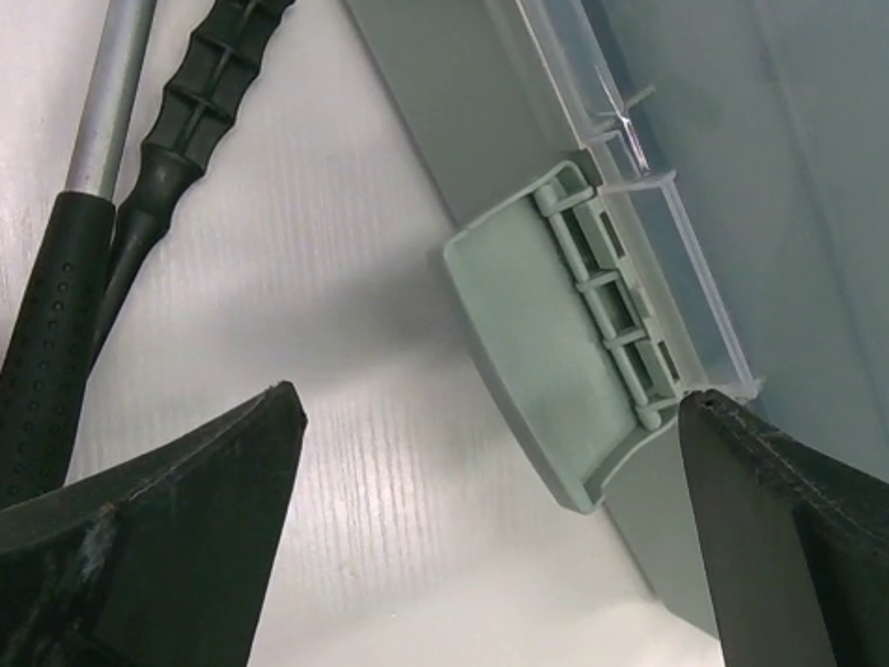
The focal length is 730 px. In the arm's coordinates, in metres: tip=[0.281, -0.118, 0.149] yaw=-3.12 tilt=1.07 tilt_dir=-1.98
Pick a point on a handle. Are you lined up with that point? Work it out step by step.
Handle: pixel (30, 426)
Spot straight below the gripper: (274, 382)
Gap right in the picture ≈ -0.073 m
Gap up in the picture ≈ -0.008 m
Picture right, in the arm's axes = (cos(yaw), sin(yaw)) = (cos(-3.12), sin(-3.12)) = (-1.000, -0.022)
Picture up, in the arm's axes = (-sin(yaw), cos(yaw)) = (0.022, -1.000)
Move = gap right × picture right + gap up × picture up = -0.073 × (-1.000, -0.022) + (-0.008) × (0.022, -1.000) = (0.073, 0.010) m
Target = tip + move = (0.281, -0.118) + (0.073, 0.010) = (0.354, -0.108) m
Distance to move = √(0.073² + 0.010²) = 0.074 m
Lined up (within 0.02 m)? 0.074 ≥ 0.02, so no
